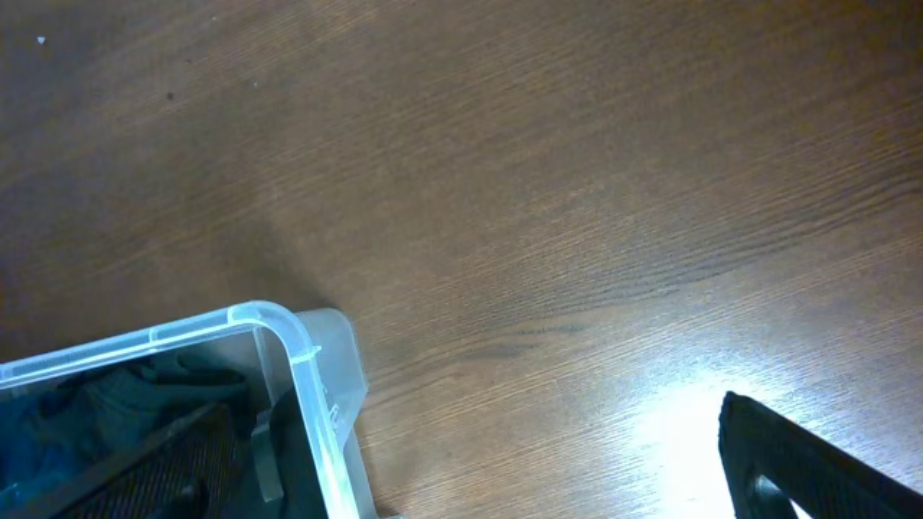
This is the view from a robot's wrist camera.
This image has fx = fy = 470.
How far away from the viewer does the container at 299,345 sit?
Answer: Roughly 0.236 metres from the viewpoint.
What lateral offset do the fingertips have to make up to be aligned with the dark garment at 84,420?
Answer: Just about 0.265 metres to the left.
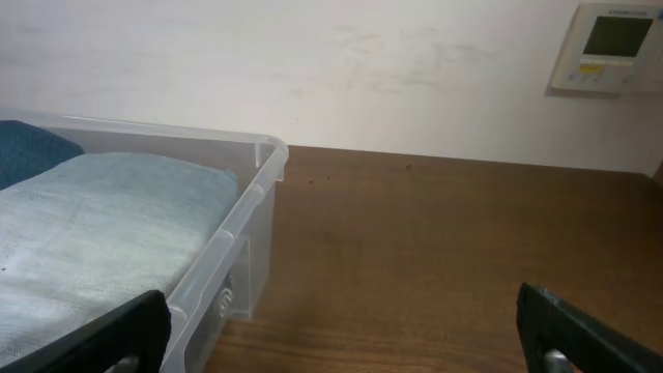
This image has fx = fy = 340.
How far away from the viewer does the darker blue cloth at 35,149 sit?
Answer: Roughly 0.281 metres from the viewpoint.
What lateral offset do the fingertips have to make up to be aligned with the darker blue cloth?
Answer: Just about 0.249 metres to the left.
